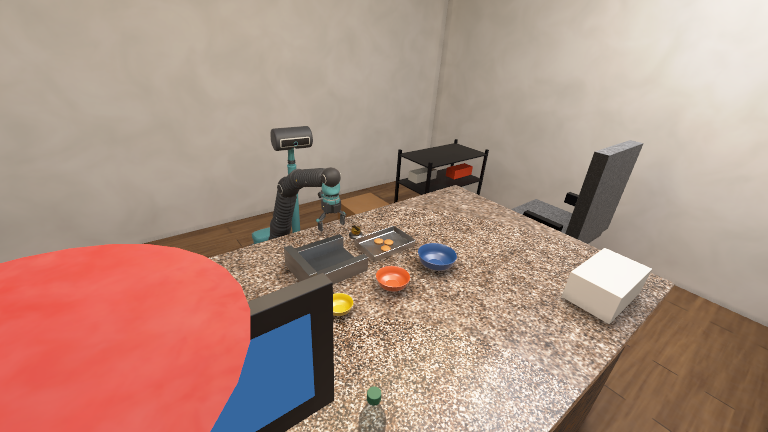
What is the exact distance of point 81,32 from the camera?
2197 mm

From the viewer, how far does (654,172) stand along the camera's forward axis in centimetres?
276.4

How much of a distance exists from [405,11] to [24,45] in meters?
3.030

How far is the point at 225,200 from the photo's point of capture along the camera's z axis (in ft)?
10.536

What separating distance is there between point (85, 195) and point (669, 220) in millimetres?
4504

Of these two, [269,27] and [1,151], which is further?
[269,27]

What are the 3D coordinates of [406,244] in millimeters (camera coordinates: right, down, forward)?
(93, 118, 1422)

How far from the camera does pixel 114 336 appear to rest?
331 mm

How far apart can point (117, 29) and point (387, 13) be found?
229.7cm

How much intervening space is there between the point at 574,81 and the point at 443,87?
1.558m

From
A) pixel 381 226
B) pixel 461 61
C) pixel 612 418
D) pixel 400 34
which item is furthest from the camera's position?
pixel 461 61

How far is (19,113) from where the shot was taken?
85.50 inches

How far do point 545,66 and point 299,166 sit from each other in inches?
100.77

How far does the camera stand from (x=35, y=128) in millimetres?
2243

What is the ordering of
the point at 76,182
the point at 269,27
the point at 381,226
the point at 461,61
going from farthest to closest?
the point at 461,61 > the point at 269,27 > the point at 76,182 > the point at 381,226

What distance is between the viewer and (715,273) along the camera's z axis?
262.1 centimetres

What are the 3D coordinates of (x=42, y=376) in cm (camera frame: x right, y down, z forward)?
(-28.8, 13.5, 29.0)

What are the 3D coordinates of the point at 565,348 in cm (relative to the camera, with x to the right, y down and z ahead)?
(53.8, 39.2, 102.1)

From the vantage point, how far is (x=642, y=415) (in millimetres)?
1812

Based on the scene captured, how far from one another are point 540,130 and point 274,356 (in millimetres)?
3533

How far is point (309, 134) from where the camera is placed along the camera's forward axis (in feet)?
6.024

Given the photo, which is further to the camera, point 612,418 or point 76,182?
point 76,182

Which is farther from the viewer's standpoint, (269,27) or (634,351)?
(269,27)
